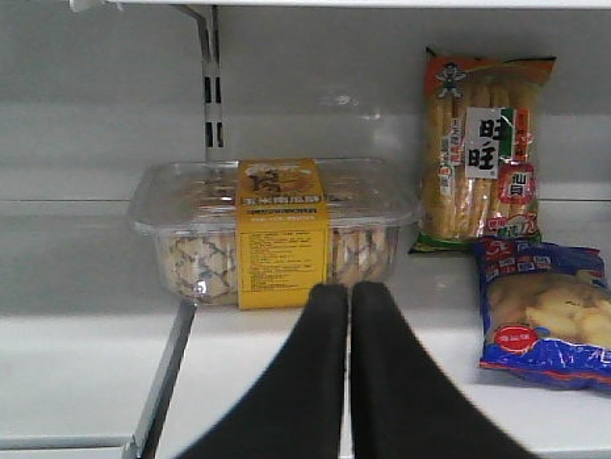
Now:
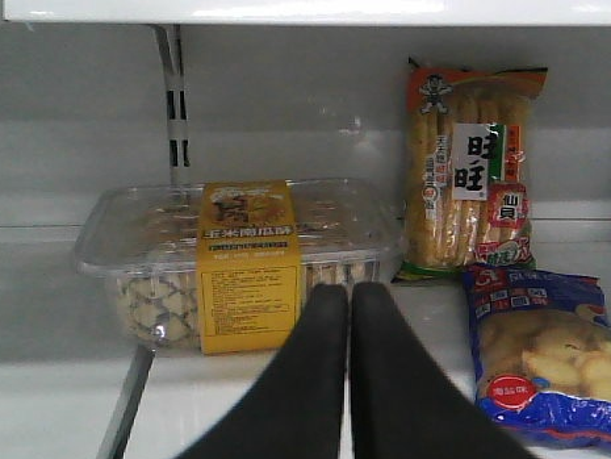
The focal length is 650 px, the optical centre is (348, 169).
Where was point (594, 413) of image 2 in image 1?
[589, 357]
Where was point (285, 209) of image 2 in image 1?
[313, 182]
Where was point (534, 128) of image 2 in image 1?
[542, 113]
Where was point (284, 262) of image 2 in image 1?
[313, 226]
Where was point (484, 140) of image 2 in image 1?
[495, 123]
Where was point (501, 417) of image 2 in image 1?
[506, 359]
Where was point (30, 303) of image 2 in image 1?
[82, 266]
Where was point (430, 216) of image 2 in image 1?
[444, 192]
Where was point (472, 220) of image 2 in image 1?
[483, 197]
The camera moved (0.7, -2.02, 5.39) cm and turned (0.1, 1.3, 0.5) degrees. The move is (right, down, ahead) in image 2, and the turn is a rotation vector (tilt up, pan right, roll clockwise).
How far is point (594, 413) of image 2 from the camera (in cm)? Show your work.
Same point in image 1: (589, 357)
Lens distortion: small
With the camera's turn undone = (589, 357) rotated by (-0.1, -1.3, -0.5) degrees = (574, 355)
Disparity in y = 355 - 413 = -58 px
Pixels from centre = 355 - 169 = 186 px
Depth = (focal length * move down - pixels from centre * move ahead) / disparity = (650 * (-2.02) - 186 * 5.39) / (-58) = (-1313 - 1002.54) / (-58) = -2315.54 / (-58) = 39.9 cm
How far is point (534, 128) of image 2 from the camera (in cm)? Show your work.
Same point in image 1: (542, 113)
Lens distortion: small
With the camera's turn undone = (542, 113) rotated by (-0.1, -1.3, -0.5) degrees = (526, 113)
Disparity in y = 113 - 128 = -15 px
Pixels from centre = 113 - 169 = -56 px
Depth = (focal length * move down - pixels from centre * move ahead) / disparity = (650 * (-2.02) - (-56) * 5.39) / (-15) = (-1313 - (-301.84)) / (-15) = -1011.16 / (-15) = 67.4 cm
